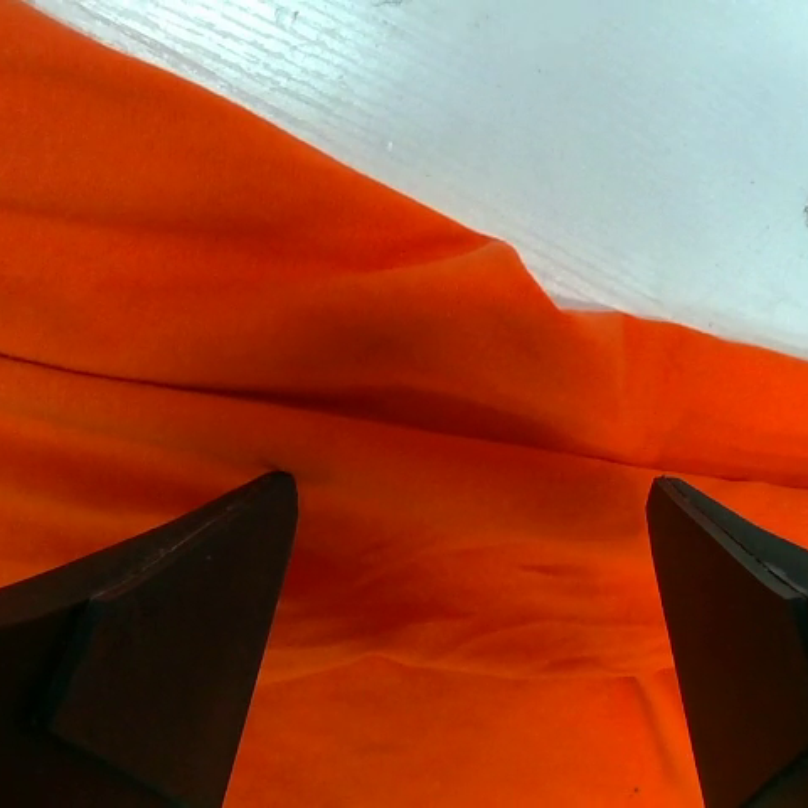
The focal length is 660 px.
Question: Do we move right or left to line up with the cloth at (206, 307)?
Answer: left

